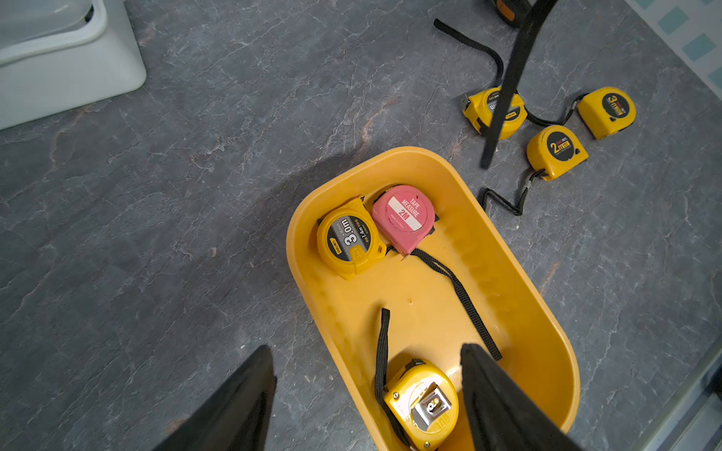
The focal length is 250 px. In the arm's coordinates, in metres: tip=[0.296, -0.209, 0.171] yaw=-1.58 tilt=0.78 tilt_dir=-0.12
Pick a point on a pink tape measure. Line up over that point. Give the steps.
Pink tape measure: pixel (404, 217)
Spot straight below the gripper: (348, 326)
Offset right in the picture ≈ 0.053 m
Offset up in the picture ≈ 0.094 m
Picture right, in the arm's axes = (cos(yaw), sin(yaw)) = (cos(-1.58), sin(-1.58)) = (-0.009, -1.000)
Picture up, in the arm's axes = (-sin(yaw), cos(yaw)) = (1.000, -0.009)
Move = offset right × picture right + offset up × picture up = 0.053 × (-0.009, -1.000) + 0.094 × (1.000, -0.009) = (0.094, -0.054) m
Target = tip + move = (0.296, -0.209) + (0.094, -0.054) = (0.390, -0.263) m
Distance to move = √(0.094² + (-0.054)²) = 0.108 m
Lined up before the move (within 0.02 m)? 0.108 ≥ 0.02, so no
